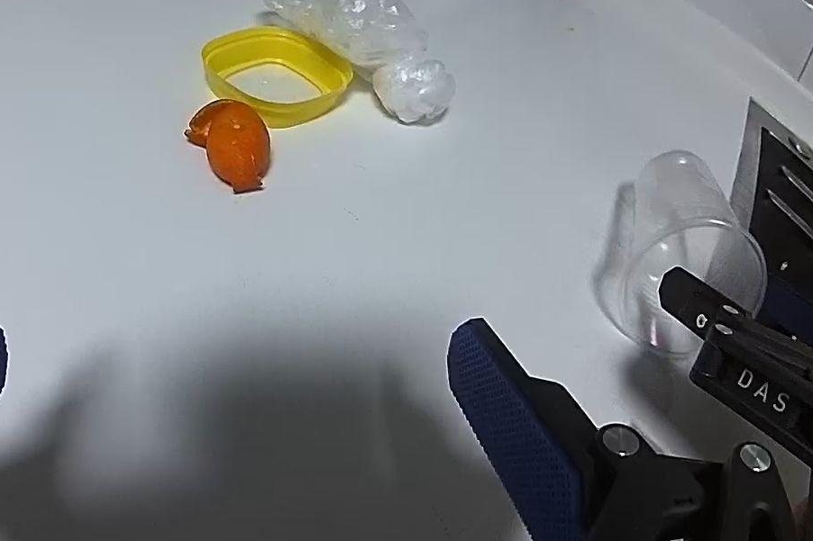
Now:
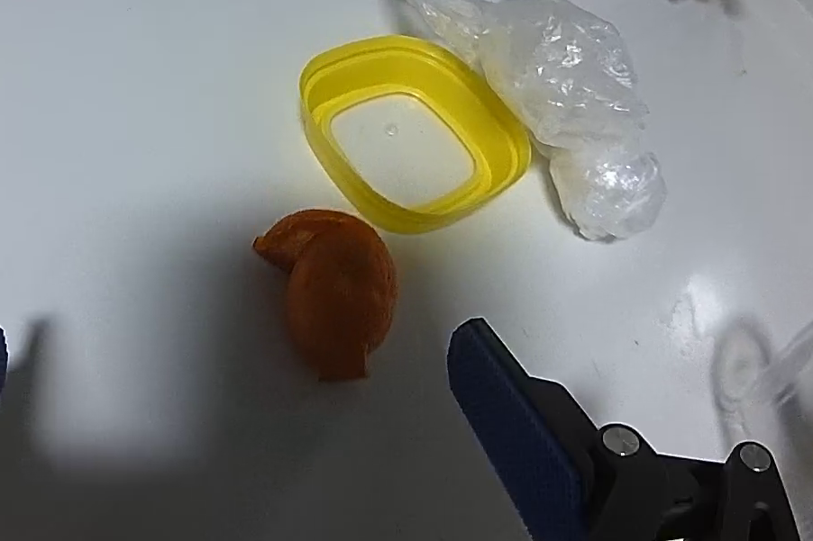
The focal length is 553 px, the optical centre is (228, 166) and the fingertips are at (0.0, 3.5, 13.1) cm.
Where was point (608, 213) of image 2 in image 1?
[407, 97]
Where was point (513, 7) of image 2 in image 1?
out of view
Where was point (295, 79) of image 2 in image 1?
[201, 61]
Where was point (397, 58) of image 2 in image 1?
[263, 40]
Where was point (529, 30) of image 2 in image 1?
out of view
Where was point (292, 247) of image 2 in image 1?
[206, 126]
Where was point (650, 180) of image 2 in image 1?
[434, 72]
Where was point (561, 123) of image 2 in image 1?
[363, 48]
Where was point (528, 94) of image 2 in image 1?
[338, 34]
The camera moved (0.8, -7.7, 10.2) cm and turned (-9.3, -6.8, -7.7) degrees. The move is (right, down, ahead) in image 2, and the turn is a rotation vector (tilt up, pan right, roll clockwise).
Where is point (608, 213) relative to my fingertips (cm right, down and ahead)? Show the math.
Match in image 1: (407, 97)
Lens distortion: noticeable, but triangulation still works here
Corrected for the turn = (407, 97) rotated by (9.3, 6.8, 7.7) degrees = (505, 29)
Parallax in y = 29 - 213 = -184 px
Pixels from centre = 29 - 166 = -137 px
Depth = (focal length * move down - pixels from centre * move ahead) / parallax = (553 * (-7.7) - (-137) * 10.2) / (-184) = (-4258.1 - (-1397.4)) / (-184) = -2860.7 / (-184) = 15.5 cm
Right of the camera ~ 12.9 cm
Down from the camera ~ 1.6 cm
From the fingertips = (right, down, depth) - fingertips = (12.9, 1.6, 15.5) - (0.0, 3.5, 13.1) = (12.9, -1.9, 2.4) cm
If I closed now, would that point be between the fingertips? no
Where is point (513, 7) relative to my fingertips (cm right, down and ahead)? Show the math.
Match in image 1: out of view, so can't triangulate
Estimated depth ~ 15.1 cm
Right of the camera ~ 8.9 cm
Down from the camera ~ -5.0 cm
From the fingertips = (right, down, depth) - fingertips = (8.9, -5.0, 15.1) - (0.0, 3.5, 13.1) = (8.9, -8.5, 2.0) cm
If I closed now, would that point be between the fingertips? no
